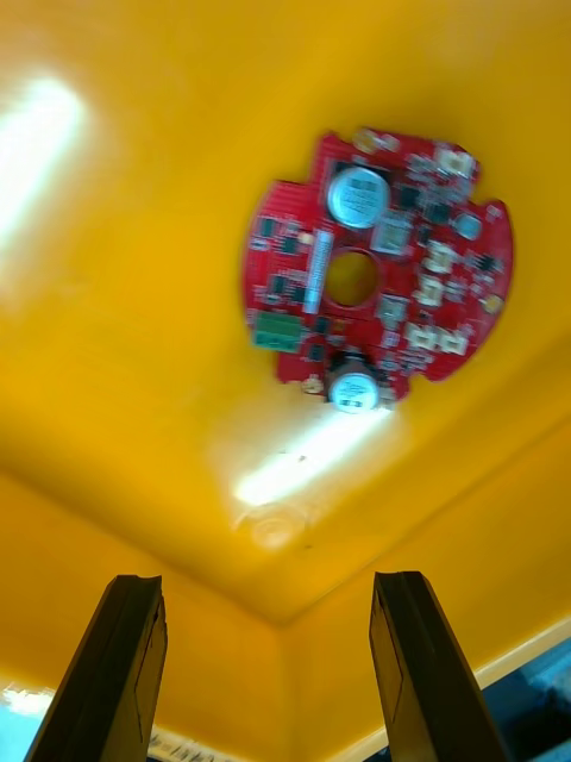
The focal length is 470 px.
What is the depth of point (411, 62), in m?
0.136
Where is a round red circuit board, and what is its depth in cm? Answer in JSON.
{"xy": [440, 274], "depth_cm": 15.4}
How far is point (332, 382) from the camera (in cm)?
15.8
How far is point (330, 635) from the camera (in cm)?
23.1
